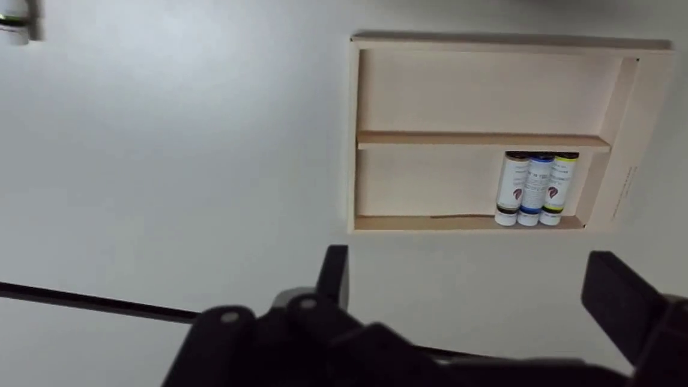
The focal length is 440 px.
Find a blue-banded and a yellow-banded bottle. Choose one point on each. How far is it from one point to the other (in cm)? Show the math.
Blue-banded: at (537, 184), depth ≈ 42.9 cm
Yellow-banded bottle: at (560, 185), depth ≈ 43.2 cm
Difference in the image plane ≈ 2.4 cm
Depth difference = 43.2 − 42.9 = 0.3 cm
Straight-line distance = √(difference in the image plane² + depth difference²) = √(2.4² + 0.3²) = 2.4 cm
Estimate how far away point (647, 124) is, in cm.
41.4
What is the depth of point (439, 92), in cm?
39.7
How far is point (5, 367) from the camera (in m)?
0.491
